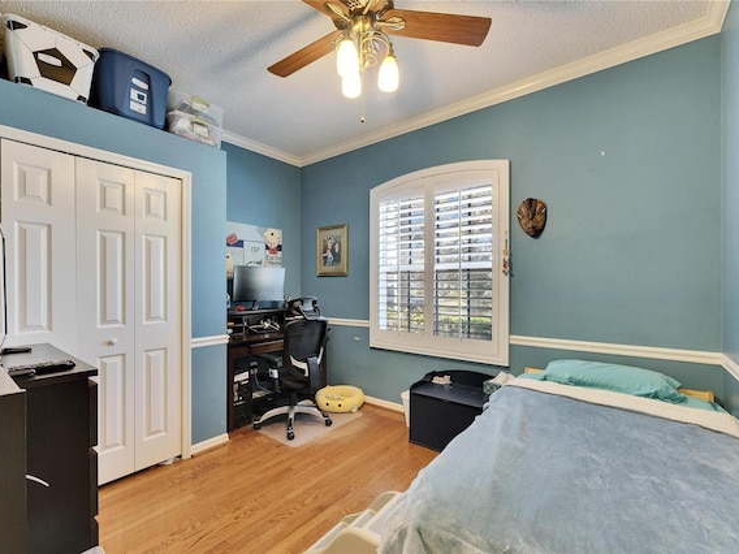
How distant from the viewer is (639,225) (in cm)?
220

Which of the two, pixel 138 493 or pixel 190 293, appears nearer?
pixel 138 493

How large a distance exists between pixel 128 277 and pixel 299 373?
1479 mm

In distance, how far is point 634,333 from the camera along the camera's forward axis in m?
2.19

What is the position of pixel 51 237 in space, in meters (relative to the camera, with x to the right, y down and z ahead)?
(-1.80, -0.22, 1.89)

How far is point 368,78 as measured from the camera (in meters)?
2.53

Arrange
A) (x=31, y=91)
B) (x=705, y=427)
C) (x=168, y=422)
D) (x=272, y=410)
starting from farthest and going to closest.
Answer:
(x=272, y=410)
(x=168, y=422)
(x=31, y=91)
(x=705, y=427)

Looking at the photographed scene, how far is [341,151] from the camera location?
3800mm

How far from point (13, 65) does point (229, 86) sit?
1.20 m

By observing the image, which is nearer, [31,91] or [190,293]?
[31,91]

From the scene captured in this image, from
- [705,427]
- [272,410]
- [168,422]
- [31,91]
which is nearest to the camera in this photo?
[705,427]

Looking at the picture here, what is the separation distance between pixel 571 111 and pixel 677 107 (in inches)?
22.8

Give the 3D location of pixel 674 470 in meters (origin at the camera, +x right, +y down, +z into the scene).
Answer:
(1.05, 0.66, 1.17)

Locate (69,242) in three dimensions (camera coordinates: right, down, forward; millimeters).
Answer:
(-1745, -200, 1951)

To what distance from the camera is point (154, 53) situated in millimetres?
2221

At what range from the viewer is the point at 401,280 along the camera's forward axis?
3290 mm

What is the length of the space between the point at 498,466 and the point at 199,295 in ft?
7.52

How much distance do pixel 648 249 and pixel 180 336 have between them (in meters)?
3.22

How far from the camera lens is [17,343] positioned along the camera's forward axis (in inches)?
69.2

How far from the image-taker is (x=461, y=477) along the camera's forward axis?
3.62 feet

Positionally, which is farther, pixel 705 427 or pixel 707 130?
pixel 707 130

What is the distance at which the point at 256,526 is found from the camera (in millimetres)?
1753

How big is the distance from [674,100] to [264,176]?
3.51 metres
